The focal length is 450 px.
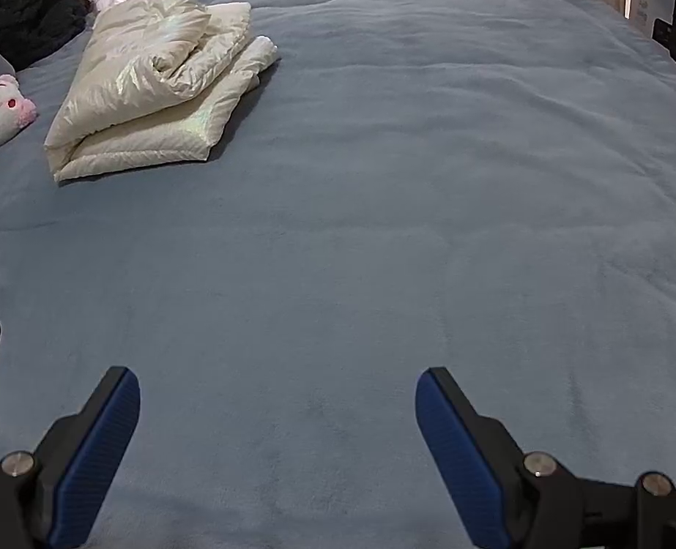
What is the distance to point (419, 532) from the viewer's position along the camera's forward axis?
0.815ft

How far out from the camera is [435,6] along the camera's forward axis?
2.419 ft

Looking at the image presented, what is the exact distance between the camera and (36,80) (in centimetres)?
89.1

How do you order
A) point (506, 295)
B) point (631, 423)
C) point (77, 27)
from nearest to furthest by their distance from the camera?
point (631, 423)
point (506, 295)
point (77, 27)

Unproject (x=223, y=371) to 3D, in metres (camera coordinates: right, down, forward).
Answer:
(-0.090, 0.078, 0.347)

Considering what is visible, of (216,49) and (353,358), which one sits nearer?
(353,358)

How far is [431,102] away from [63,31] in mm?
1247

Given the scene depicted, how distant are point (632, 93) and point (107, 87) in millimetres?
722

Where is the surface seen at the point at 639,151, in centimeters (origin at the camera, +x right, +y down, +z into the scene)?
(36.0, -13.7, 43.0)

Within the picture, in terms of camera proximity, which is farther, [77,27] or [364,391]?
[77,27]

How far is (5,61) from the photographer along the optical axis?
2.909 feet

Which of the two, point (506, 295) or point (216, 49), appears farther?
point (216, 49)

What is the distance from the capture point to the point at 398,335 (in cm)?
34.5

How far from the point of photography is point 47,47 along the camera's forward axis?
3.437 ft

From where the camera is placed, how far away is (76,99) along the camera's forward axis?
504 mm

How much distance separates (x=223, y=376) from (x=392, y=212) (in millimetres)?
219

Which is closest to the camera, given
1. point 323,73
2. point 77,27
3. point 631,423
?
point 631,423

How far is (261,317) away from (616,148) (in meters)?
0.434

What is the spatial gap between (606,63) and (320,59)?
1.521ft

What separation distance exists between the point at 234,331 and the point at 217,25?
0.465 metres

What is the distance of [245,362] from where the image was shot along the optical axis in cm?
34.9

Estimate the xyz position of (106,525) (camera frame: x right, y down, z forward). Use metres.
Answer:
(-0.164, 0.190, 0.264)

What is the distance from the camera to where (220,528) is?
0.865 ft
